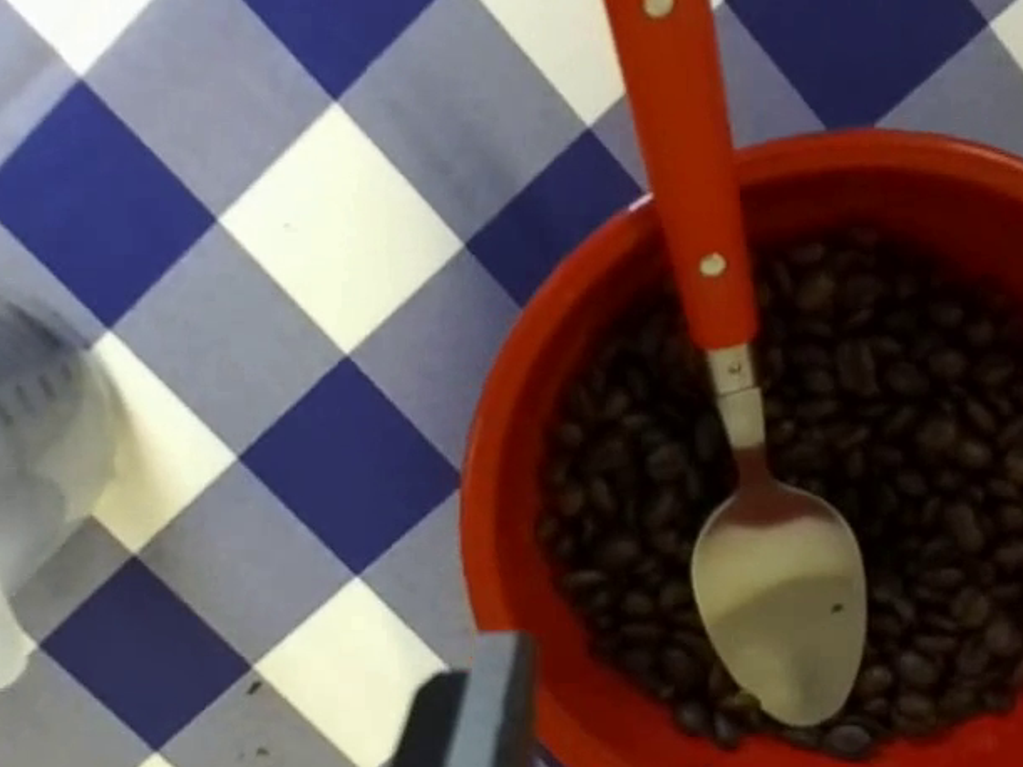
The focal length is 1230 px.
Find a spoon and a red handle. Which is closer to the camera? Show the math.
Spoon: at (777, 558), depth ≈ 29.8 cm
Red handle: at (710, 223), depth ≈ 21.8 cm
Comparison: 21.8 < 29.8
Closer to the camera: red handle
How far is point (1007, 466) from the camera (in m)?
0.28
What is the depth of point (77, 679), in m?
0.34
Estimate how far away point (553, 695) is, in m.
0.28
